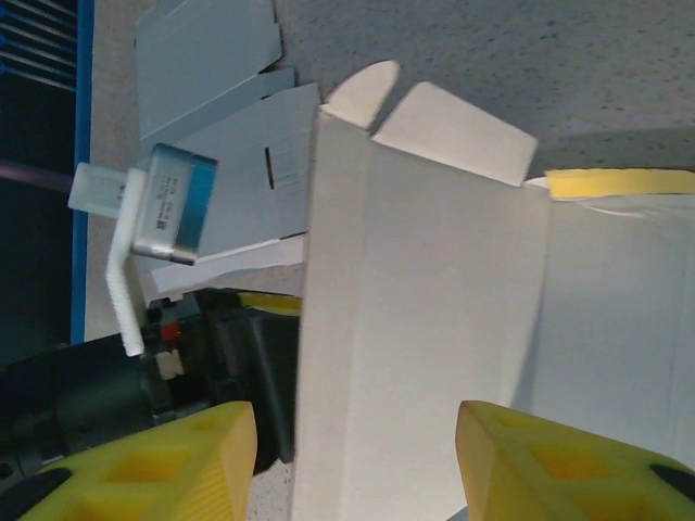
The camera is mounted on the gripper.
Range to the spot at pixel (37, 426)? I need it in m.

~0.145m

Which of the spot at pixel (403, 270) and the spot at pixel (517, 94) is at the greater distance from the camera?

the spot at pixel (517, 94)

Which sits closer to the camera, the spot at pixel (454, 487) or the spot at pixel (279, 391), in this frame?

the spot at pixel (279, 391)

